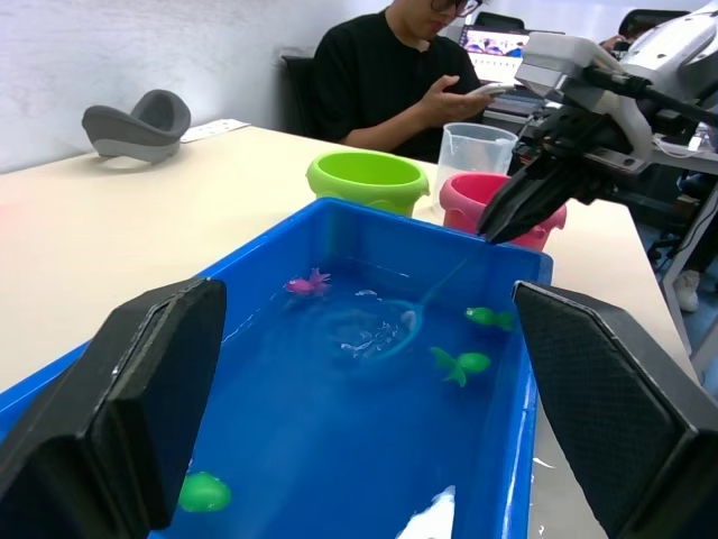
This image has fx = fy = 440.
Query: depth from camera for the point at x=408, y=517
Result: approx. 204 mm
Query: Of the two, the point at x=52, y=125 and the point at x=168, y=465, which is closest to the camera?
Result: the point at x=168, y=465
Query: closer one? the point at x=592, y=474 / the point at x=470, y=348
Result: the point at x=592, y=474
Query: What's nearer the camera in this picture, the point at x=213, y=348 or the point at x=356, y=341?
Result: the point at x=213, y=348
